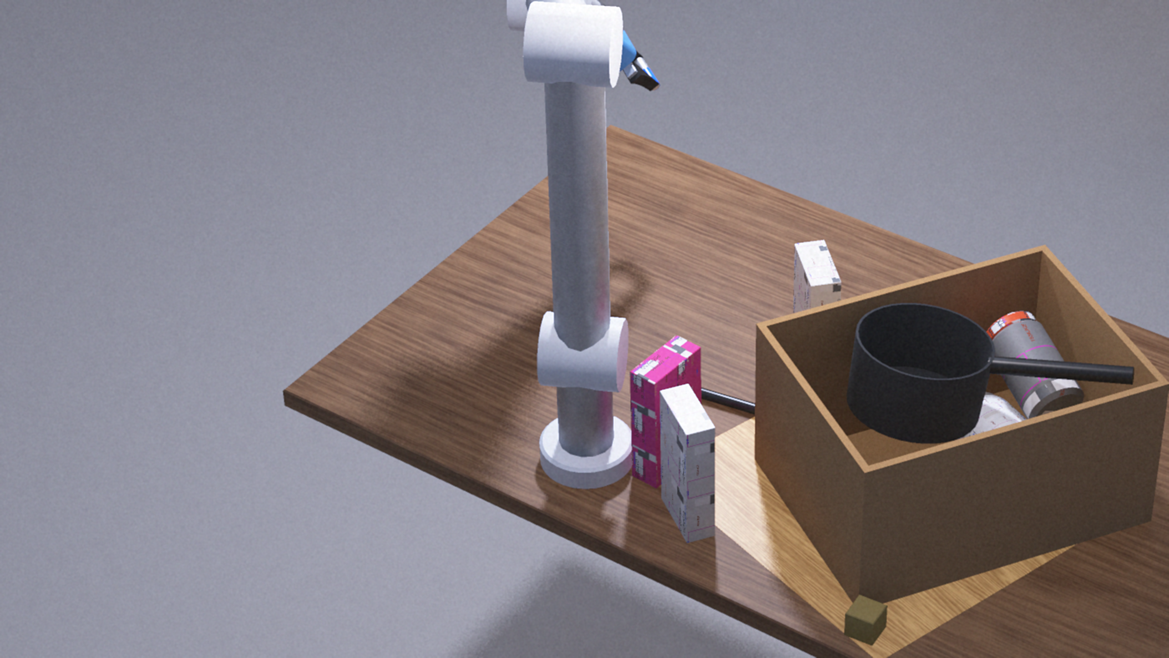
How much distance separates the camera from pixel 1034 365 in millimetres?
3297

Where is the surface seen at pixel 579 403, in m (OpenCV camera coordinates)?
(-0.007, 0.093, 3.401)

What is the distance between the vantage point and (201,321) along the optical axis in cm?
509.2

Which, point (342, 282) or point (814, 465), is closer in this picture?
point (814, 465)

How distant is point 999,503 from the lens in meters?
3.257

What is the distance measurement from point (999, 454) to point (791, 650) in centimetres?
123.8

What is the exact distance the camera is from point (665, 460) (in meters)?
3.380

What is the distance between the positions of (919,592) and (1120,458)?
28.9cm

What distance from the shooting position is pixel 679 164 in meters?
4.012

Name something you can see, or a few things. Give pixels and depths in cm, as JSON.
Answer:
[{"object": "pot", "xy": [938, 355], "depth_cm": 343.0}, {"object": "jar", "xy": [1032, 345], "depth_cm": 334.4}]

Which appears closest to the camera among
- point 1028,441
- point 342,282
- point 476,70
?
point 1028,441

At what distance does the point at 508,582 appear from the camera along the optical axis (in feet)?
14.832

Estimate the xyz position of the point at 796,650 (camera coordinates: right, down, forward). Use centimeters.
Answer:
(33.8, 51.3, 437.8)

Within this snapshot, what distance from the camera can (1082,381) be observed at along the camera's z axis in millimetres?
3444

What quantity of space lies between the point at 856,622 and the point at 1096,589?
0.307m

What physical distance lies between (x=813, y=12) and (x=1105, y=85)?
65.3 centimetres

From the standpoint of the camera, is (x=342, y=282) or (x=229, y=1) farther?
(x=229, y=1)

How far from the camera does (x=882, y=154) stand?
5.448 metres
